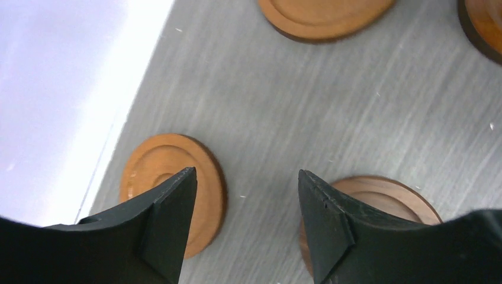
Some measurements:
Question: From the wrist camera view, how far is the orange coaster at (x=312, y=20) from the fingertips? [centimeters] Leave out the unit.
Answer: 12.0

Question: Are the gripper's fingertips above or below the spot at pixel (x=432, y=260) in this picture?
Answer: Above.

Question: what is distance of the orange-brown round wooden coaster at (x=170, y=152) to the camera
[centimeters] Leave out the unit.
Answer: 22.4

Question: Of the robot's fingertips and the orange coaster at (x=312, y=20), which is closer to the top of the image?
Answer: The orange coaster at (x=312, y=20).

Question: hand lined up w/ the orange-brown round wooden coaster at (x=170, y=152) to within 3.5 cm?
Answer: No.

